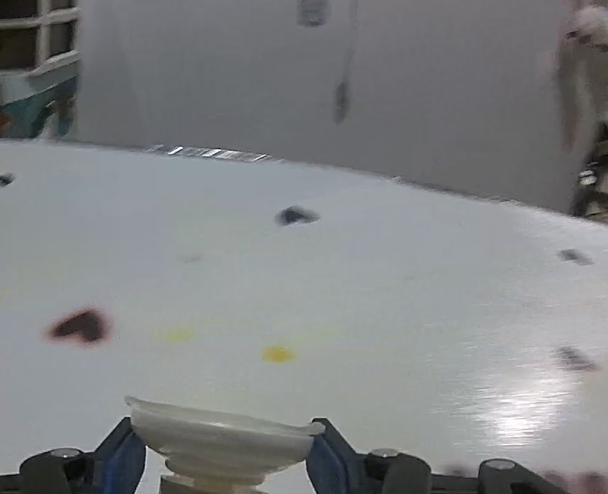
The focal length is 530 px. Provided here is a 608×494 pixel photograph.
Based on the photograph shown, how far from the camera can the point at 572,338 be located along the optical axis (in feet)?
1.07

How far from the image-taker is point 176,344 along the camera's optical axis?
0.26 meters

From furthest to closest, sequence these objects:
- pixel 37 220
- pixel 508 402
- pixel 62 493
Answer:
pixel 37 220 > pixel 508 402 > pixel 62 493

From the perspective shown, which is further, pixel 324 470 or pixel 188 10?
pixel 188 10

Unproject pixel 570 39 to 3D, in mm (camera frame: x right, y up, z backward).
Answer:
(572, 447, -961)

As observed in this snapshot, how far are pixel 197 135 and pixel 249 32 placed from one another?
244 millimetres

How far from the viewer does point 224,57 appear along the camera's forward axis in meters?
1.02

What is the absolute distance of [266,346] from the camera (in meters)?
0.27

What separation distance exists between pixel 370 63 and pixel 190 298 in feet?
2.81

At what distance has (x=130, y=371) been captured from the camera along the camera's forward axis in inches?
9.25

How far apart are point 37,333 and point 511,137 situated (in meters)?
1.06

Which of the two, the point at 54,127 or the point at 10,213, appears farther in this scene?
the point at 54,127

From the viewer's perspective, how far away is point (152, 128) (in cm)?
107.6

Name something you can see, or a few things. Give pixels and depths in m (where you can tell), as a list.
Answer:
- white table (368, 301): 0.322 m
- clear suction cup (220, 439)

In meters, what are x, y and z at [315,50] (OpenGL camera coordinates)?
(0.032, 0.395, -1.017)

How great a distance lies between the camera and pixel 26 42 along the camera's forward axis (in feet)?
2.58

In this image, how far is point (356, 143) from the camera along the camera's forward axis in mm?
1095

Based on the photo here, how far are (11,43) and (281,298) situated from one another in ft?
2.57
